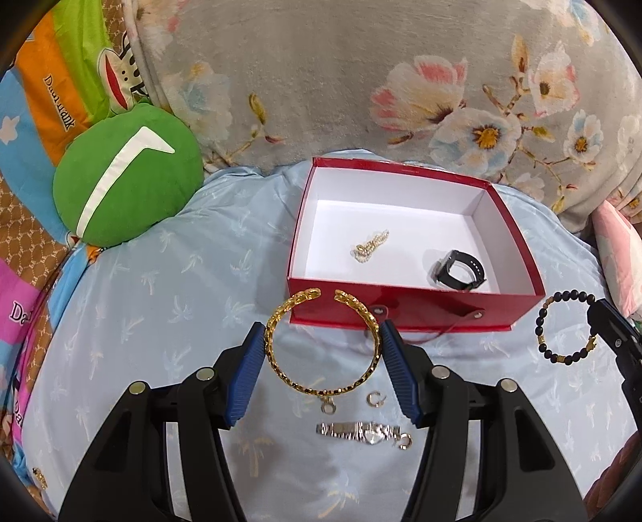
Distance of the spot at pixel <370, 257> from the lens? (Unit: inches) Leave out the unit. 14.3
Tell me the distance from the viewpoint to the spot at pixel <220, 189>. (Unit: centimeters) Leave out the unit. 47.3
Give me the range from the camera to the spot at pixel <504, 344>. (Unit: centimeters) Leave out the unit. 26.7
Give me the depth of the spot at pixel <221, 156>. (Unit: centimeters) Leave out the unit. 50.9
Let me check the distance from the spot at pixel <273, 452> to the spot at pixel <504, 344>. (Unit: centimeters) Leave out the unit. 32.8
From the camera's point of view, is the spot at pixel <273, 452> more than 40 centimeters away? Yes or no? no
